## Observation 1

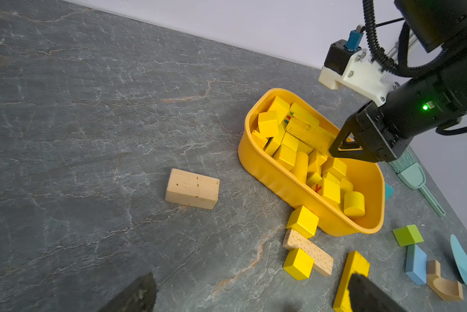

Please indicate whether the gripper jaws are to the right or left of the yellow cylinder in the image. left
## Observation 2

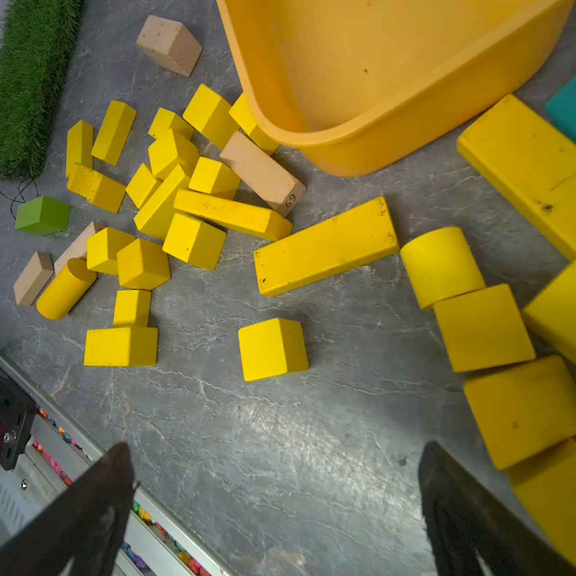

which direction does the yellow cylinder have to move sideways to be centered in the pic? left
